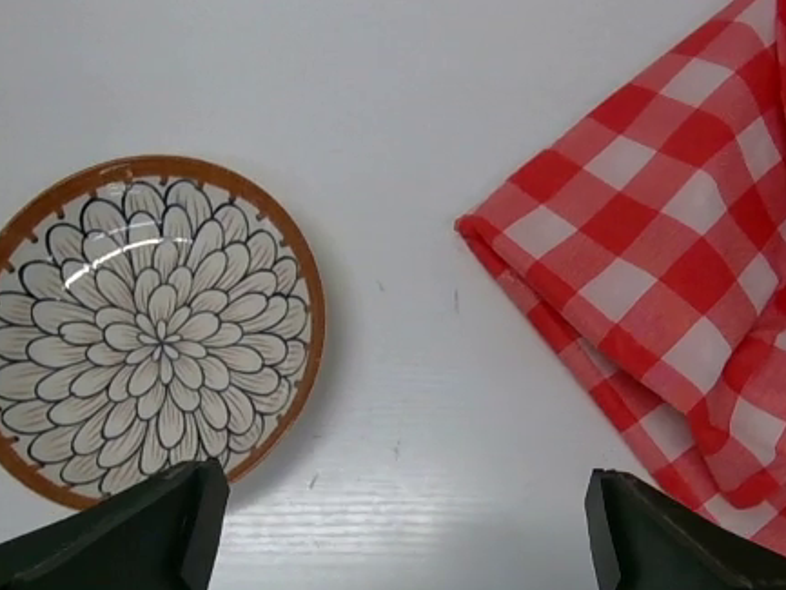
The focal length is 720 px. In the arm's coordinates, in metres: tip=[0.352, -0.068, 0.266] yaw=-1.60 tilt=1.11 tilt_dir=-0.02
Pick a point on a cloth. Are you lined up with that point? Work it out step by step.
Cloth: pixel (759, 251)
Where the gripper would land if lowered straight down: (427, 535)
Error right in the picture ~ 0.180 m
Error up in the picture ~ 0.150 m
Picture right, in the arm's axes = (cos(yaw), sin(yaw)) = (cos(-1.60), sin(-1.60)) = (-0.029, -1.000)
Picture up, in the arm's axes = (-sin(yaw), cos(yaw)) = (1.000, -0.029)
Move = error right * picture right + error up * picture up = 0.180 * (-0.029, -1.000) + 0.150 * (1.000, -0.029) = (0.145, -0.184) m
New position = tip + move = (0.352, -0.068) + (0.145, -0.184) = (0.497, -0.252) m
Length of the move = sqrt(0.145**2 + (-0.184)**2) = 0.234 m
Lined up (within 0.02 m)? 0.234 >= 0.02, so no
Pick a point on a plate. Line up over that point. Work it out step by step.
Plate: pixel (142, 331)
Where the gripper would land if lowered straight down: (427, 535)
Error right in the picture ~ -0.167 m
Error up in the picture ~ 0.115 m
Picture right, in the arm's axes = (cos(yaw), sin(yaw)) = (cos(-1.60), sin(-1.60)) = (-0.029, -1.000)
Picture up, in the arm's axes = (-sin(yaw), cos(yaw)) = (1.000, -0.029)
Move = error right * picture right + error up * picture up = -0.167 * (-0.029, -1.000) + 0.115 * (1.000, -0.029) = (0.120, 0.164) m
New position = tip + move = (0.352, -0.068) + (0.120, 0.164) = (0.472, 0.096) m
Length of the move = sqrt(0.120**2 + 0.164**2) = 0.203 m
Lined up already (within 0.02 m)? 0.203 >= 0.02, so no
